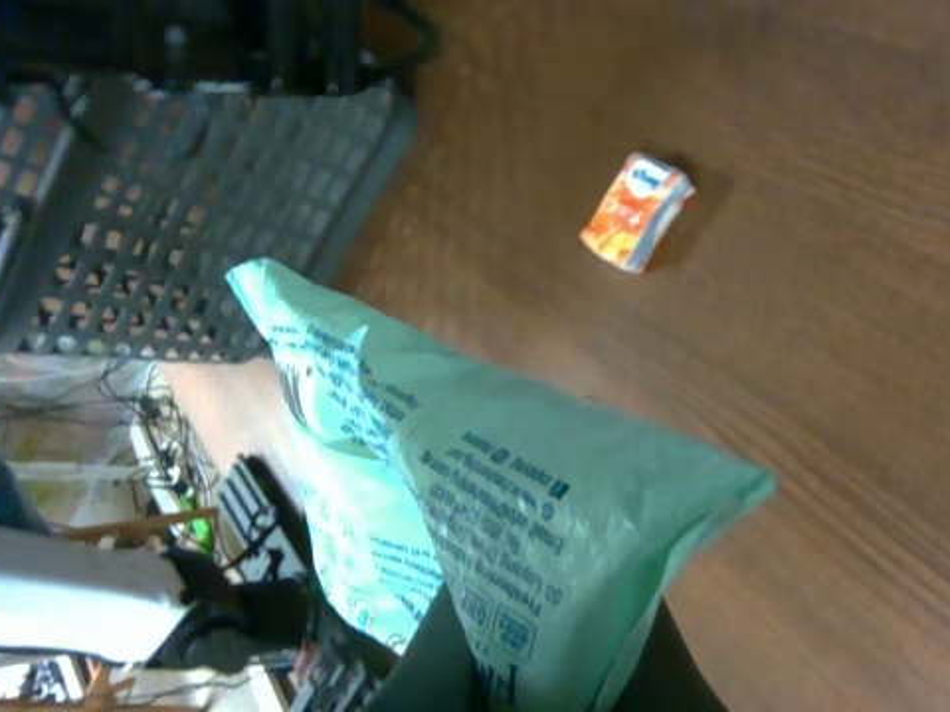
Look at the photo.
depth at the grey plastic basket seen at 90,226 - 51 centimeters.
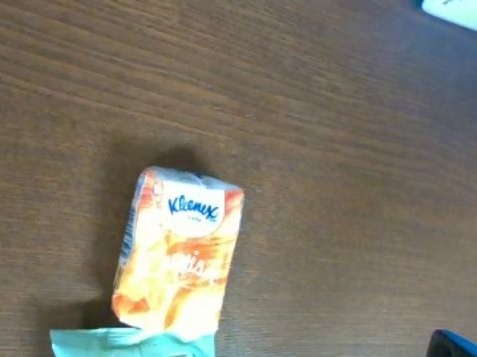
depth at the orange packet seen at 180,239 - 21 centimeters.
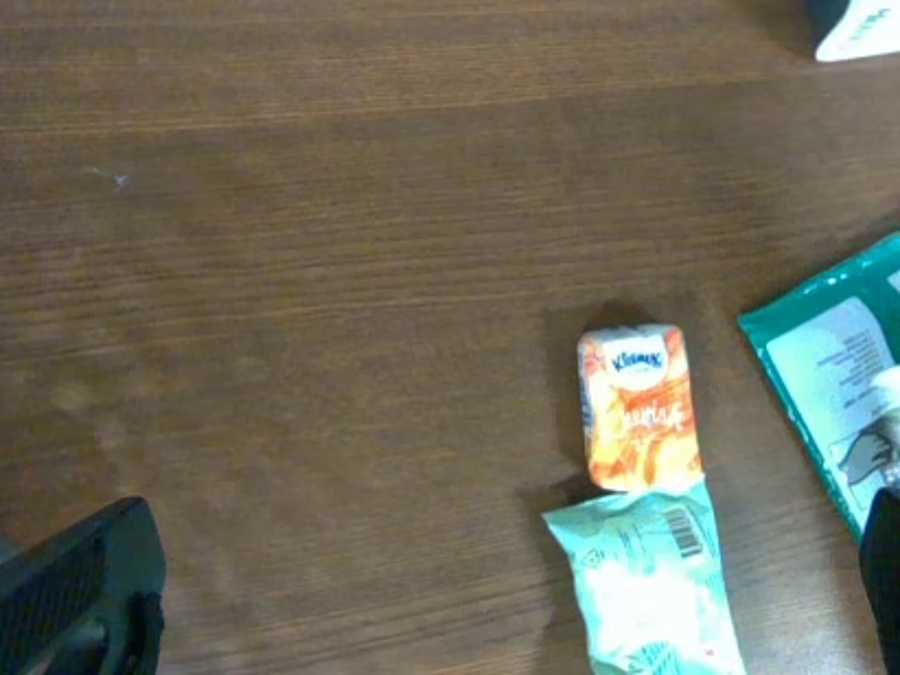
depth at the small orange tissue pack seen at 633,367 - 35 centimeters.
